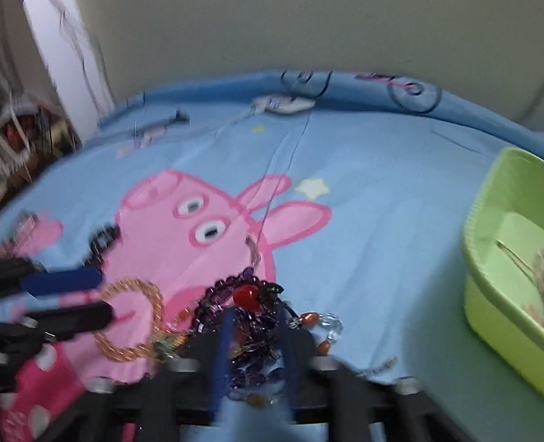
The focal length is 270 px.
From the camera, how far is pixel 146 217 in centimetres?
23.8

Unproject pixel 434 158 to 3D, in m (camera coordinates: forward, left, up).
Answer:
(0.236, -0.165, 0.066)

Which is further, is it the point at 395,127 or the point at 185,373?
the point at 395,127

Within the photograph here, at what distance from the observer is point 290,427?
0.097 m

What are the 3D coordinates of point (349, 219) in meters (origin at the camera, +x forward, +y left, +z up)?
(0.192, -0.056, 0.002)

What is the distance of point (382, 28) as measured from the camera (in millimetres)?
271

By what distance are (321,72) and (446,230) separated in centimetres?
29.3

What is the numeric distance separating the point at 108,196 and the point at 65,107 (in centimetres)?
53.5

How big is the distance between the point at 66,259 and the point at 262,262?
0.665 feet

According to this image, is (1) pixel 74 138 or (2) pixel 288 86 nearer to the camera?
(2) pixel 288 86

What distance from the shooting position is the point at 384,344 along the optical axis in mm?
121

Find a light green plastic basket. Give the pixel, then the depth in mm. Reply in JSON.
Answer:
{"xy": [487, 254], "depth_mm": 142}

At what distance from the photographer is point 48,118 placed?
0.542 metres

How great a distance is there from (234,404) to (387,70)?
400 mm

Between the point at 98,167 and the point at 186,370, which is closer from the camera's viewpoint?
the point at 186,370

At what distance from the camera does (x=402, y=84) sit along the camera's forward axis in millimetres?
290

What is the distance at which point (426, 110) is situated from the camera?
278mm

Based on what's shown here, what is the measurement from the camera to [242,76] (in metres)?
0.421
